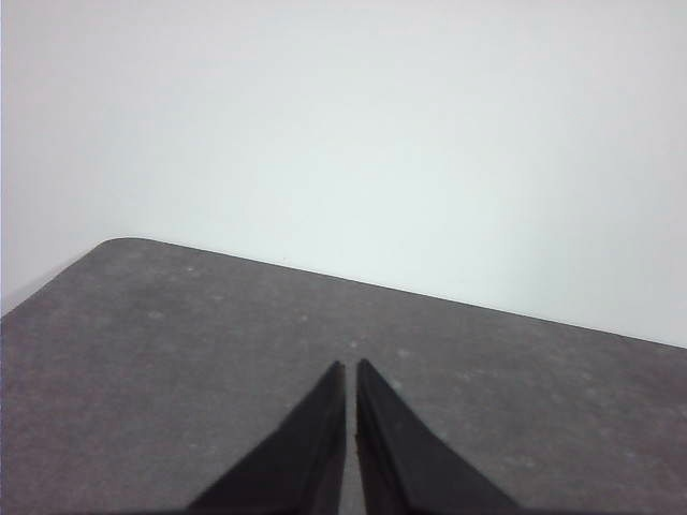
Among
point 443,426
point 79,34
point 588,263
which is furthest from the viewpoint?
point 588,263

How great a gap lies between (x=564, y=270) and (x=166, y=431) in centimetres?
64.2

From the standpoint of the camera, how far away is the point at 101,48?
0.650 m

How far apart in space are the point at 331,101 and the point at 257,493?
66.2 cm

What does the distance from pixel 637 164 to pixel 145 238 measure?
2.466 feet

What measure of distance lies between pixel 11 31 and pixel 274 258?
18.19 inches

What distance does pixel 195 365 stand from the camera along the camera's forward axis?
0.503 meters

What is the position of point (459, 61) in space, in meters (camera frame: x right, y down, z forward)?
(0.147, -0.267, 0.664)

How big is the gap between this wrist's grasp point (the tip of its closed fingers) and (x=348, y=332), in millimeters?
520

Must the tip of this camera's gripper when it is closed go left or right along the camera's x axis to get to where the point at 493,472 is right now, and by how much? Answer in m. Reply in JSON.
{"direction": "right", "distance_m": 0.131}

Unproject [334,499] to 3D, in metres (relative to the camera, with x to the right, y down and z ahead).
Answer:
(-0.004, 0.051, 0.102)

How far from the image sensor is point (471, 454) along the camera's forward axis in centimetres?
47.4

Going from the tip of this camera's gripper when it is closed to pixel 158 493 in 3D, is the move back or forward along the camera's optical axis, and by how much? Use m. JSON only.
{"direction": "forward", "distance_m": 0.234}

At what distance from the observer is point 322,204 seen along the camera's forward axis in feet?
2.434

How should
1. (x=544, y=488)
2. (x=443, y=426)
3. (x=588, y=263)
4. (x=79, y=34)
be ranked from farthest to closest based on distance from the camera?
1. (x=588, y=263)
2. (x=79, y=34)
3. (x=443, y=426)
4. (x=544, y=488)

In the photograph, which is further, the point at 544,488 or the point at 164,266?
the point at 164,266

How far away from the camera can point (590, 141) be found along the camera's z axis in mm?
710

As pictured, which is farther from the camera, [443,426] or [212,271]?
[212,271]

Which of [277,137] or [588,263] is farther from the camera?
[588,263]

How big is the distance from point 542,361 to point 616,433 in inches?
5.62

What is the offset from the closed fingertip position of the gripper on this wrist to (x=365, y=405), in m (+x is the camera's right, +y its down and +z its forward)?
(0.002, 0.000, -0.026)

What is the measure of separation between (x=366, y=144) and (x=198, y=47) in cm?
25.9

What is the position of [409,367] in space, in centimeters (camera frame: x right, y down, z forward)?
(7.0, 13.3, 59.3)

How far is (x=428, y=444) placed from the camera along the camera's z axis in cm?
8.2

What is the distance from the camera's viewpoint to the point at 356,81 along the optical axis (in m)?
0.672

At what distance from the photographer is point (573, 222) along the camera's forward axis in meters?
0.760

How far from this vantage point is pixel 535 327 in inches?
31.22
